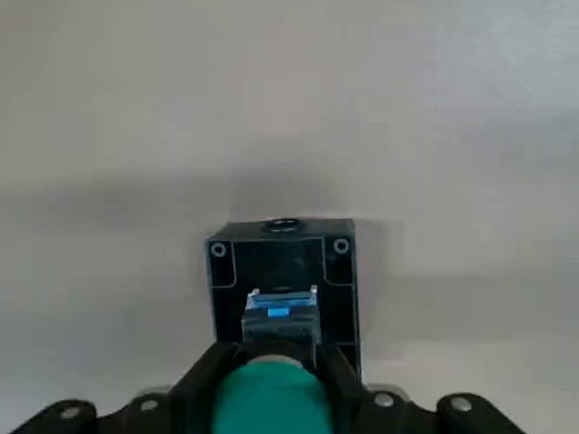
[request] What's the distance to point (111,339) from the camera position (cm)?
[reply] Somewhere near 26.4 centimetres.
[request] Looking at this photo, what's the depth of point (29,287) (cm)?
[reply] Close to 26.6 centimetres.
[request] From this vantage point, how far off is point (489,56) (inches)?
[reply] That's 8.0 inches.
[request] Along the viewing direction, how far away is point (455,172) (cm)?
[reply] Roughly 21.5 centimetres.
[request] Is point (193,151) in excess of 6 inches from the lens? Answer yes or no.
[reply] yes
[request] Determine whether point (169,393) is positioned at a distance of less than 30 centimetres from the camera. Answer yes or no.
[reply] yes
